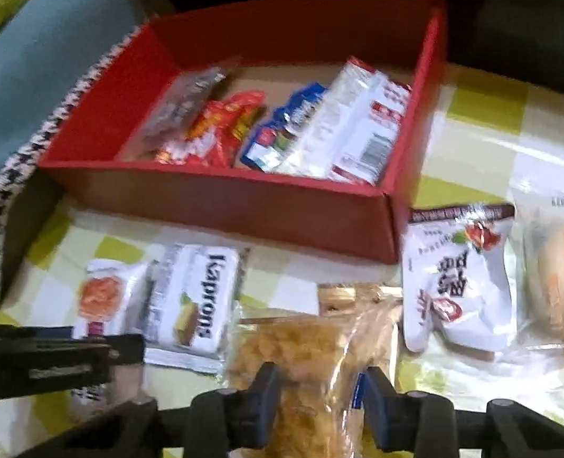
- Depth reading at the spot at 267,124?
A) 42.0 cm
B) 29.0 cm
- B
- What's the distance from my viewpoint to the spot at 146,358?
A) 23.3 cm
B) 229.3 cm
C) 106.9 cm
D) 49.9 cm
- A
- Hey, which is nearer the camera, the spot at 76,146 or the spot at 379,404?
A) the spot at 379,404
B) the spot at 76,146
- A
